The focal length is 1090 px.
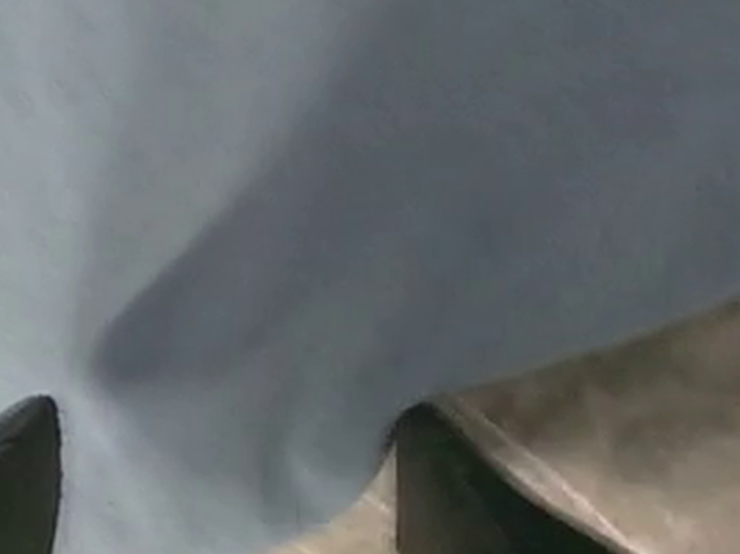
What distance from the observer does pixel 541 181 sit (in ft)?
0.431

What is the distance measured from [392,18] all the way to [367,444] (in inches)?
2.39

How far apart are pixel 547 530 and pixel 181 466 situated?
7.7 cm

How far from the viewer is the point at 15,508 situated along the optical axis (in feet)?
0.377

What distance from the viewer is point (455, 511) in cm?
10.5

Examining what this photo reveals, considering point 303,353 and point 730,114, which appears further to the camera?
point 303,353

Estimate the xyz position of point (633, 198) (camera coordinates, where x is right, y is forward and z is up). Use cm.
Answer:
(3.0, 13.0, 0.9)

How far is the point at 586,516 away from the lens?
0.503 feet

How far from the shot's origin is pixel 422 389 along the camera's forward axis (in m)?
0.148

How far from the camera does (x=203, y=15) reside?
12.8 cm

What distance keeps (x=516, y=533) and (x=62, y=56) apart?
81 millimetres

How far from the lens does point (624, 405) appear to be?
0.472ft

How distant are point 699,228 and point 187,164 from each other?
0.063 m

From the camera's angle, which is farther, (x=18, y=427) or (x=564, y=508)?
(x=564, y=508)

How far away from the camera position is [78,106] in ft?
0.449

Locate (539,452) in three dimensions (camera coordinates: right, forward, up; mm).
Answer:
(23, 150, -24)

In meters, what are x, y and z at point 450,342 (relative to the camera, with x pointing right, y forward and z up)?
(0.010, 0.144, -0.009)

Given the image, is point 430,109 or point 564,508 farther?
point 564,508

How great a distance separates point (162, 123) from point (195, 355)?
0.035 m

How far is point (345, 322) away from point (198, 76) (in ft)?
0.124

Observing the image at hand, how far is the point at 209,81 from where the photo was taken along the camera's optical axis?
13.2 cm
